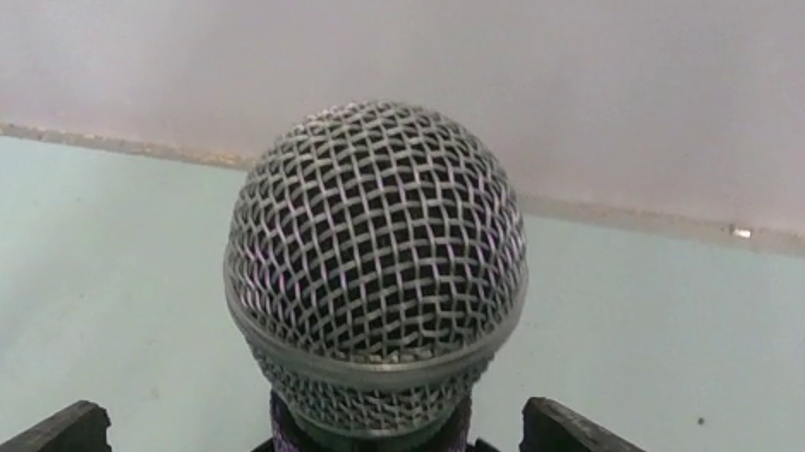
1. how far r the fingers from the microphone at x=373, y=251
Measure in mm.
54 mm from the fingertips.
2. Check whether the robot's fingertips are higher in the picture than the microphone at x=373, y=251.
No.
